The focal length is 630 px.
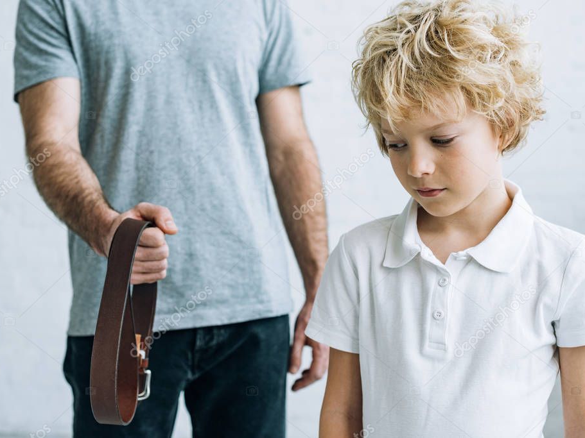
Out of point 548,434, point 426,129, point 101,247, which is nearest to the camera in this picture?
point 426,129

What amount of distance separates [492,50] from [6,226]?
2.02 m

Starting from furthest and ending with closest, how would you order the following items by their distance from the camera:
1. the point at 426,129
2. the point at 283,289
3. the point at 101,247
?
the point at 283,289 → the point at 101,247 → the point at 426,129

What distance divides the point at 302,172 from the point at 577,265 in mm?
600

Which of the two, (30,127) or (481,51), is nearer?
(481,51)

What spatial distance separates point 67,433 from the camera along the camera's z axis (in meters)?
2.47

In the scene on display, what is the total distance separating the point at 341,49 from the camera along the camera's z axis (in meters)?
2.09

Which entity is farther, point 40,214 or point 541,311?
point 40,214

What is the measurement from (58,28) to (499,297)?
33.4 inches

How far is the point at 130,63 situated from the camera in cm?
108

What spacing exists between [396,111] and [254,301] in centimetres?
49

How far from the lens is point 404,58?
30.6 inches

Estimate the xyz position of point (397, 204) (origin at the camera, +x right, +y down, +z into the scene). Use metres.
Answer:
(0.35, -0.05, 2.10)

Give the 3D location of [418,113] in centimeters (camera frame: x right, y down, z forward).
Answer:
(15, -13, 75)

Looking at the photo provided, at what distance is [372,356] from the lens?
82 cm

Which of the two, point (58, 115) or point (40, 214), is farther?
point (40, 214)

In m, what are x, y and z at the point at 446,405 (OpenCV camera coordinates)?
(0.19, 0.23, 0.77)

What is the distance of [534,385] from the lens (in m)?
0.77

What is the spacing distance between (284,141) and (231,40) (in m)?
0.22

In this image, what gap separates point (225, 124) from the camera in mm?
1119

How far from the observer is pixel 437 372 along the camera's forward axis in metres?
0.78

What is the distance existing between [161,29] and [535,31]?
51.2 inches

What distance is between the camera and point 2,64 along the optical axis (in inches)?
91.1
